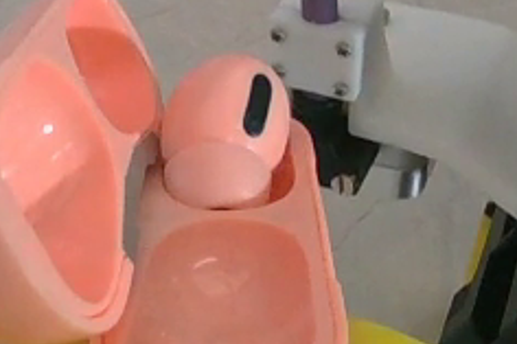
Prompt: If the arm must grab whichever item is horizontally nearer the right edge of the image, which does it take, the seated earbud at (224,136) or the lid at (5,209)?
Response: The seated earbud

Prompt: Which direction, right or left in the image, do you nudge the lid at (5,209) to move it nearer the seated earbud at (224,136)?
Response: Right

